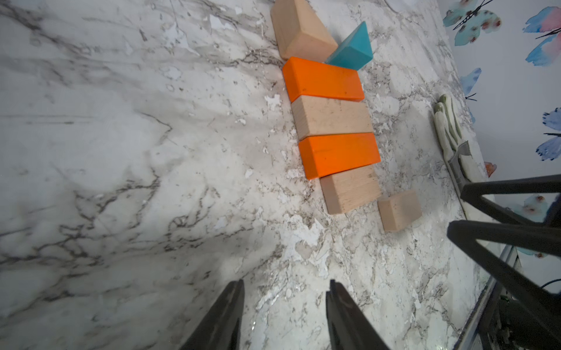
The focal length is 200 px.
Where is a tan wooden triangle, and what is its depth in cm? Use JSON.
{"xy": [300, 30], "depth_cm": 14.0}
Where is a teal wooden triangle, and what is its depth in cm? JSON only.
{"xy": [352, 48], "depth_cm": 17.6}
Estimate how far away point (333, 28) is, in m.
0.218
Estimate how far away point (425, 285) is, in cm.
22.3
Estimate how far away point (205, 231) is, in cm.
10.6
